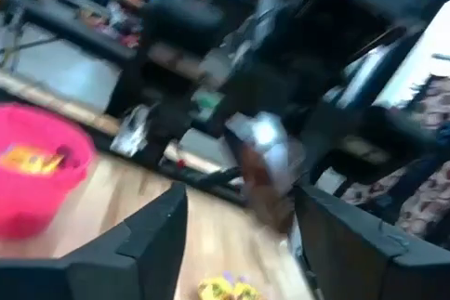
The gripper must shift which way to line up with the pink bucket at (13, 172), left or right?
[a] right [b] left
[b] left

What's the forward offset of the pink bucket at (13, 172) from the fingertips along the tool axis?
[a] 84 mm [b] 180 mm [c] 57 mm [d] 122 mm
[b] 180 mm

